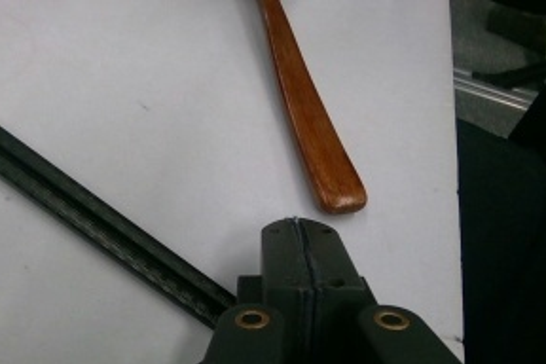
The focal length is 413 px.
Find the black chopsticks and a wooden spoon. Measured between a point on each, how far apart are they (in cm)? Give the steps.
Black chopsticks: pixel (29, 175), depth ≈ 11.5 cm
Wooden spoon: pixel (310, 122), depth ≈ 13.2 cm
Gap in the image plane ≈ 8.3 cm
Depth gap = 13.2 - 11.5 = 1.7 cm
Total distance = √(gap in the image plane² + depth gap²) = √(8.3² + 1.7²) = 8.5 cm
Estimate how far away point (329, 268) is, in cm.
8.2
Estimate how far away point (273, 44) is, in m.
0.145
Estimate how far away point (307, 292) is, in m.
0.075
